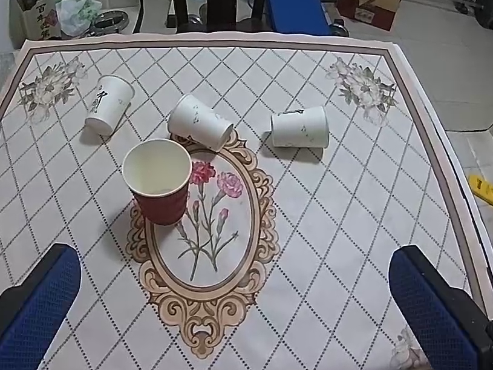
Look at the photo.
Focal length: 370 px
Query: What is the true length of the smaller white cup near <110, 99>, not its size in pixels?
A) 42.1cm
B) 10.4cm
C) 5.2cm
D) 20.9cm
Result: B
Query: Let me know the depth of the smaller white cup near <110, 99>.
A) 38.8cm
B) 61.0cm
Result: B
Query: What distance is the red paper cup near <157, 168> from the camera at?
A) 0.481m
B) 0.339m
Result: A
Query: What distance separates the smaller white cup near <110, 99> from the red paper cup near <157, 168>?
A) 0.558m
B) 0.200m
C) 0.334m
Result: B
